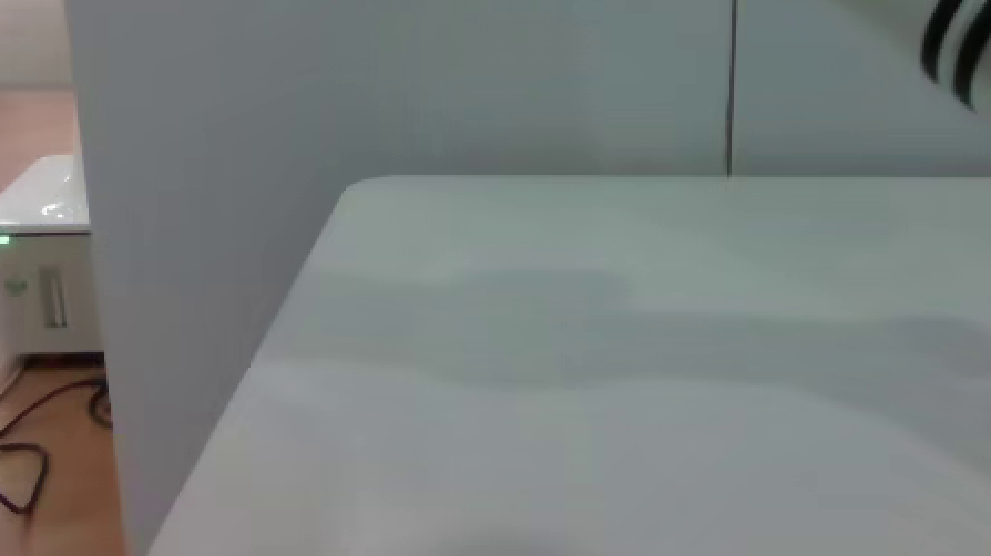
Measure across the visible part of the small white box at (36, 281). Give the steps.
True span: about 30.6 cm
Edges: (26, 172), (44, 353)
Span in the image = sqrt((44 - 26)^2 + (353 - 172)^2) = 182 px
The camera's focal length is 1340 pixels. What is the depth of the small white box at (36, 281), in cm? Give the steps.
Depth = focal length * true span / span in the image = 1340 * 30.6 / 182 = 225.3 cm
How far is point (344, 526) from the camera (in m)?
0.434
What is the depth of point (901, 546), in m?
0.435
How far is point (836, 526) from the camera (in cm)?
44.5
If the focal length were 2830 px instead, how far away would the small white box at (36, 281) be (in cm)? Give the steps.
Depth = focal length * true span / span in the image = 2830 * 30.6 / 182 = 475.8 cm
